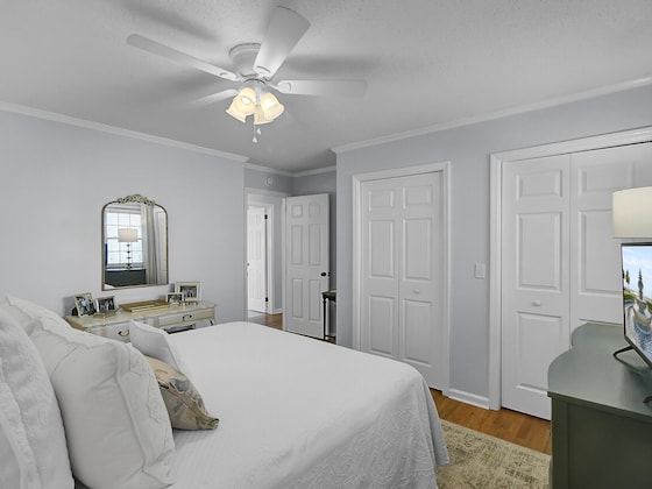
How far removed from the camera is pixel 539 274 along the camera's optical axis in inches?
109

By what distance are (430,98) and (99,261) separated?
10.2 feet

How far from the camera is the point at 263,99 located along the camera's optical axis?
1.94 m

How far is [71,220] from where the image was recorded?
298 centimetres

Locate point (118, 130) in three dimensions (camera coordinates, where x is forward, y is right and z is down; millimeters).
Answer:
(3228, -1928, -1051)

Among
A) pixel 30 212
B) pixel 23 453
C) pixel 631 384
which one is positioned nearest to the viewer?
pixel 23 453

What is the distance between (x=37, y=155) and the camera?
2.79m

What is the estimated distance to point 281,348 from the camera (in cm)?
224

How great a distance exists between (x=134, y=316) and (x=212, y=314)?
75 centimetres

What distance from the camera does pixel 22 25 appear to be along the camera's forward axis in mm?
1679

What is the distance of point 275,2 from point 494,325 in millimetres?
2735

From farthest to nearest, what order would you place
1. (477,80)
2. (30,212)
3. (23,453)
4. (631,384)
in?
(30,212) → (477,80) → (631,384) → (23,453)

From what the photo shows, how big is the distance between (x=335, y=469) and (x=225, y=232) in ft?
10.7

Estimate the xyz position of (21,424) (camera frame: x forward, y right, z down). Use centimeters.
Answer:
(72, -64, 38)

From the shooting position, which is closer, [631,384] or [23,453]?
[23,453]

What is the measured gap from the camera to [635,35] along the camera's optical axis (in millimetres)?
1852

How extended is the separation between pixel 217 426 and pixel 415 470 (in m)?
1.04

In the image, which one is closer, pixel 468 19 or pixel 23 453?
pixel 23 453

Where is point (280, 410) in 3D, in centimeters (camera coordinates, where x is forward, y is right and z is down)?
(144, -19, 68)

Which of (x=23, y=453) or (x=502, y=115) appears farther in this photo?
(x=502, y=115)

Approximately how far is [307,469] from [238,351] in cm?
109

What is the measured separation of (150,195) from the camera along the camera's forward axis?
351 cm

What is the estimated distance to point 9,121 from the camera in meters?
2.66
